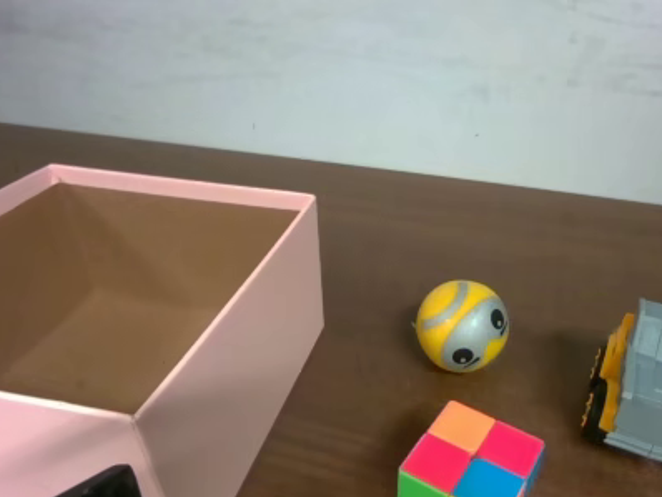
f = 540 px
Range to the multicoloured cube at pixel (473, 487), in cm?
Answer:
The z-distance from the camera to the multicoloured cube at pixel (473, 487) is 22.7 cm.
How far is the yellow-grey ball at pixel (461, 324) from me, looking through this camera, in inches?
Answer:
Measured from the camera, the yellow-grey ball at pixel (461, 324) is 12.6 in away.
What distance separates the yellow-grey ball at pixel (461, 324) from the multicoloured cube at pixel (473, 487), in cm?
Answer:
In the real scene, the yellow-grey ball at pixel (461, 324) and the multicoloured cube at pixel (473, 487) are separated by 11.4 cm, point to point.
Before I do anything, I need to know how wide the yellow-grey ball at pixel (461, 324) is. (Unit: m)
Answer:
The real width of the yellow-grey ball at pixel (461, 324) is roughly 0.058 m.
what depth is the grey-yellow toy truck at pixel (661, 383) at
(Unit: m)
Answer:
The estimated depth of the grey-yellow toy truck at pixel (661, 383) from the camera is 0.265 m.
